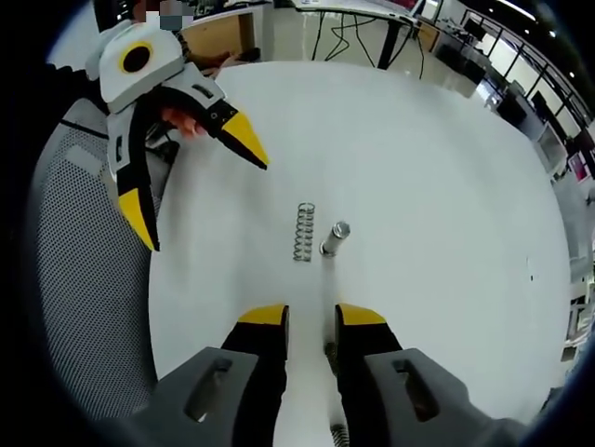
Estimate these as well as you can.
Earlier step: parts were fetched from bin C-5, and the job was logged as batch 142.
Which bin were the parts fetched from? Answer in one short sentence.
The parts were fetched from bin C-5.
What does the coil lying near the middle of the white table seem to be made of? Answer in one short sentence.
It seems to be made of metal wire.
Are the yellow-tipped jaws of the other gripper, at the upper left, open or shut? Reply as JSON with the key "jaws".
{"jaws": "open"}
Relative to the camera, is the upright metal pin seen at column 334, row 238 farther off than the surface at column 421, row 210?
no
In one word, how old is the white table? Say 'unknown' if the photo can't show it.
Unknown
